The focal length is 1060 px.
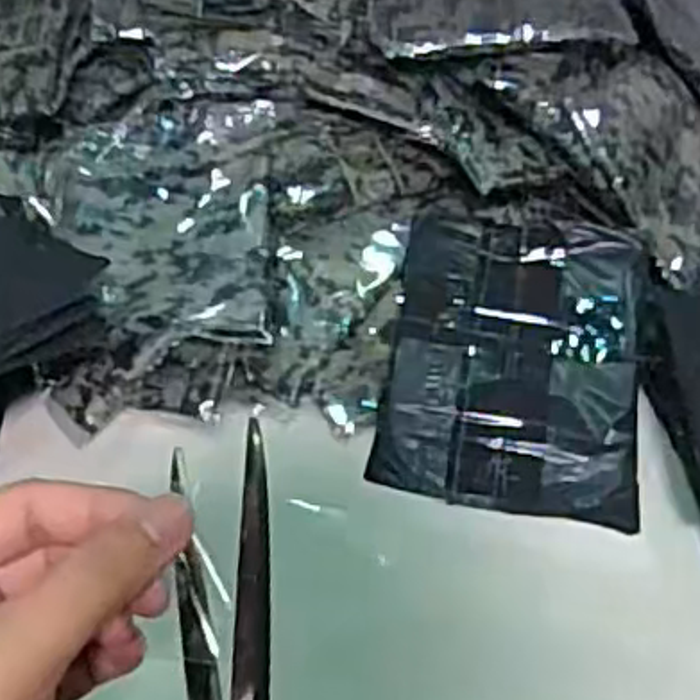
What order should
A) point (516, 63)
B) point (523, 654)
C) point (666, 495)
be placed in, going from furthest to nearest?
point (516, 63) → point (666, 495) → point (523, 654)

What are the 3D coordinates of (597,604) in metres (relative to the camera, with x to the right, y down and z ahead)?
(0.110, 0.113, 0.479)

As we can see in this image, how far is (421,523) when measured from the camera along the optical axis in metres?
0.51

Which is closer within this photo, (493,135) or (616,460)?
(616,460)

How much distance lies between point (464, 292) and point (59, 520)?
0.32m

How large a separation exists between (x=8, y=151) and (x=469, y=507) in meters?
0.36

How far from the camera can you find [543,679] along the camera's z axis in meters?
0.45

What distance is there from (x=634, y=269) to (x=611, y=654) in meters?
0.21

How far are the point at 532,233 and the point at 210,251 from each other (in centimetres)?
17.8

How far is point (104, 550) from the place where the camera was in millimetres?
275

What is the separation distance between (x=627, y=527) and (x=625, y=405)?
68 mm

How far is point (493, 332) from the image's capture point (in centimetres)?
56.1

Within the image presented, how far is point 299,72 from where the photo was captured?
1.907ft

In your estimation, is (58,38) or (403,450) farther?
(58,38)

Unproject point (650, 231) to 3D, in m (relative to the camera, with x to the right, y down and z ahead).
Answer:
(0.165, -0.065, 0.584)

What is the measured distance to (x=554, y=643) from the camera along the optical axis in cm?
46.3

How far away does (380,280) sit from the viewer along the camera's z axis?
0.59 meters

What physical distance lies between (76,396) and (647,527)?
0.970ft

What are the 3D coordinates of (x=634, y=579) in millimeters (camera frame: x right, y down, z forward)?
(129, 104, 488)

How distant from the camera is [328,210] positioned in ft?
1.95

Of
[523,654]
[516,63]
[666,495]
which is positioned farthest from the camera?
[516,63]

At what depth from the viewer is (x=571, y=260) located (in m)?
0.58

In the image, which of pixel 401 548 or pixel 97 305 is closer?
pixel 401 548
